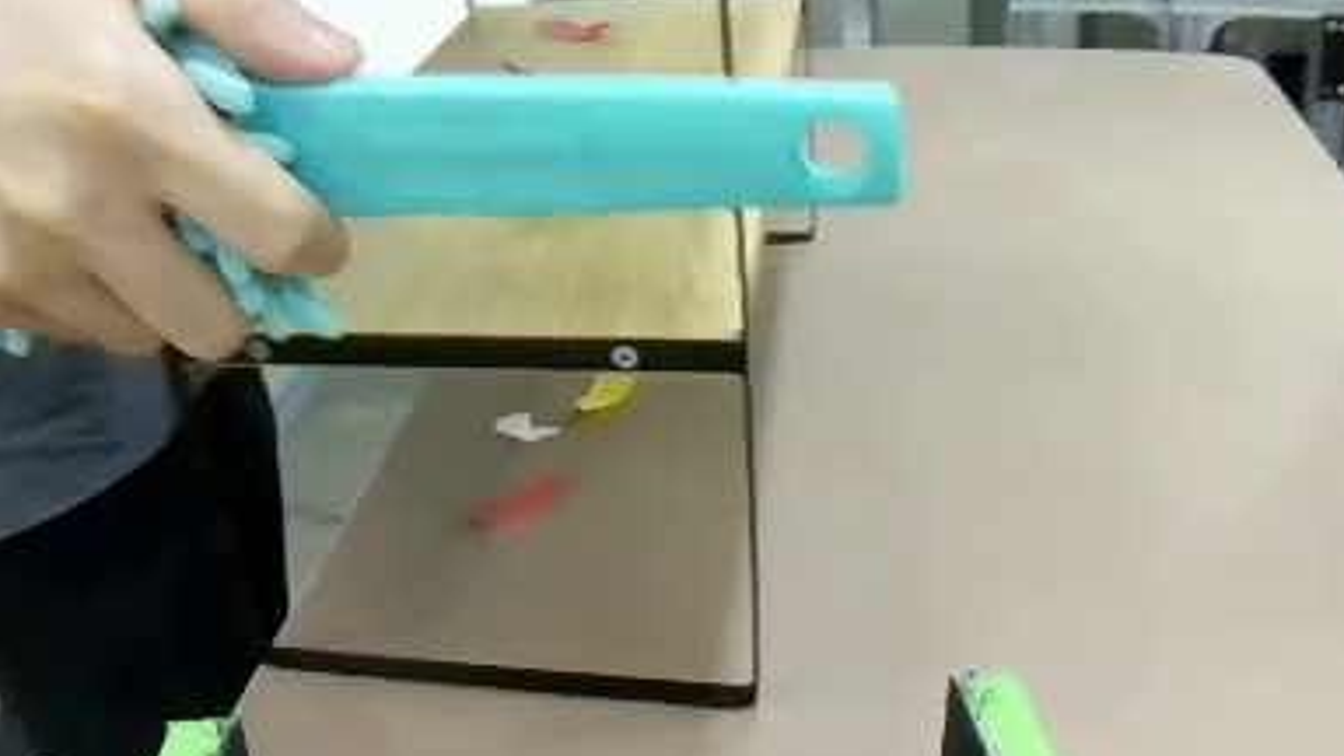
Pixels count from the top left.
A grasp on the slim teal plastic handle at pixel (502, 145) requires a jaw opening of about 0.03 m.
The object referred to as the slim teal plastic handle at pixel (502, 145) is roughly 0.12 m long.
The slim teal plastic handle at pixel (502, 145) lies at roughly 0.25 m from the camera.
